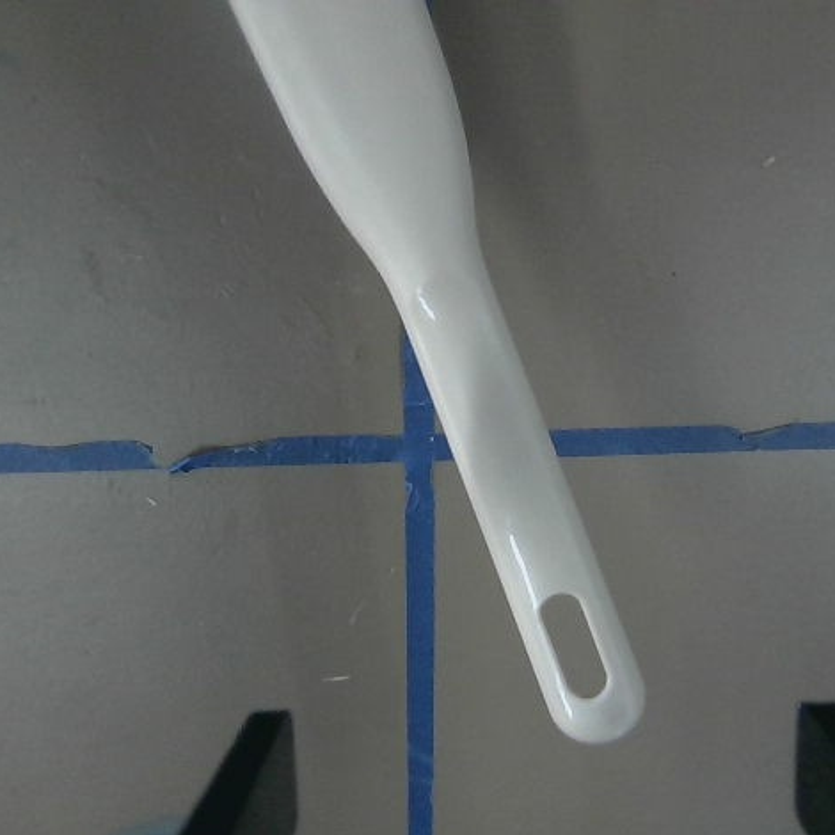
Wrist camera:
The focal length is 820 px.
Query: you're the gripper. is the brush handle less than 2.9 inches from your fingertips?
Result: Nope.
